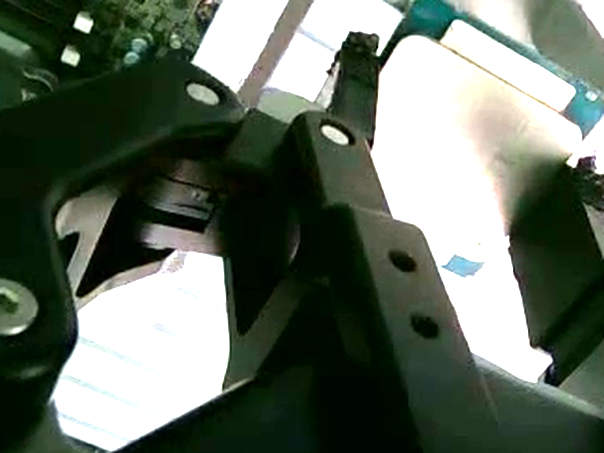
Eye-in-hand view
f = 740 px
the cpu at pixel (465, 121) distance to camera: 13.9 cm
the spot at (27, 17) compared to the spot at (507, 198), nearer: the spot at (507, 198)
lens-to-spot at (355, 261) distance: 8.4 cm
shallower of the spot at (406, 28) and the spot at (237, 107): the spot at (237, 107)
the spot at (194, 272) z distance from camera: 50.6 cm
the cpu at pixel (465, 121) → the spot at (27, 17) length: 32.0 cm
